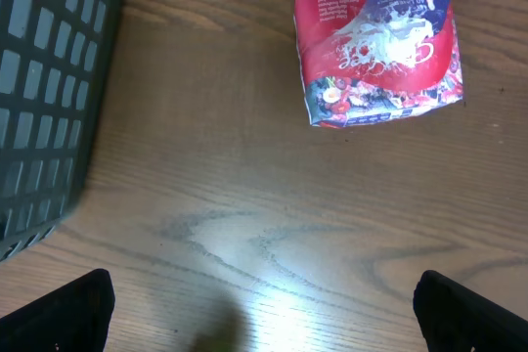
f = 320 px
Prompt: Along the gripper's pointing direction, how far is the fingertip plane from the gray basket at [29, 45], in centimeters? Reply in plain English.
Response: Only counting the approach direction, the gray basket at [29, 45] is forward of the fingertip plane by 16 cm.

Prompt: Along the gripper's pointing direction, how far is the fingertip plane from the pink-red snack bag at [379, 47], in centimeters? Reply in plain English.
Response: Only counting the approach direction, the pink-red snack bag at [379, 47] is forward of the fingertip plane by 21 cm.

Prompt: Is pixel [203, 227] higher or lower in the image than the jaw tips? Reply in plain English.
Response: Pixel [203, 227] is higher in the image.

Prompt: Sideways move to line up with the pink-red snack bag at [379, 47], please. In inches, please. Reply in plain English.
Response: The left/right displacement of the pink-red snack bag at [379, 47] relative to the tool tip is 4 in right.

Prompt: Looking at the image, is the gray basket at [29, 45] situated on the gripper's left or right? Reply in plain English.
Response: To center on the gray basket at [29, 45], the arm must translate left.

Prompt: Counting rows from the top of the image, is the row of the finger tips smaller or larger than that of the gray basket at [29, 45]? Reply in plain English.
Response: The row number is larger for the finger tips.

